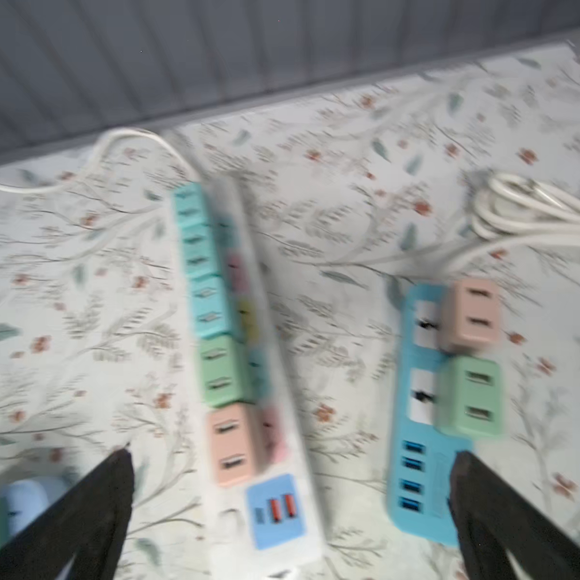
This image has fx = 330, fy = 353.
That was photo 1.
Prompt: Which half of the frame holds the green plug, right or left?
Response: Right.

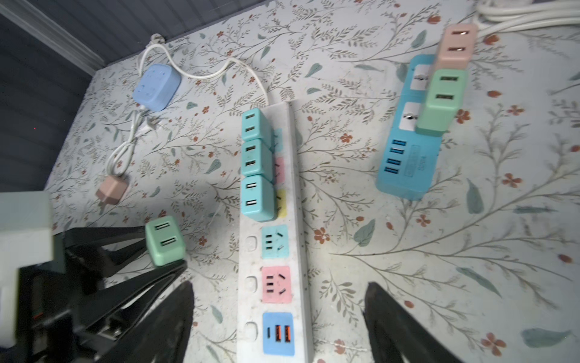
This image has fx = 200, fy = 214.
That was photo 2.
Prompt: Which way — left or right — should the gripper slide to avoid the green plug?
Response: Left.

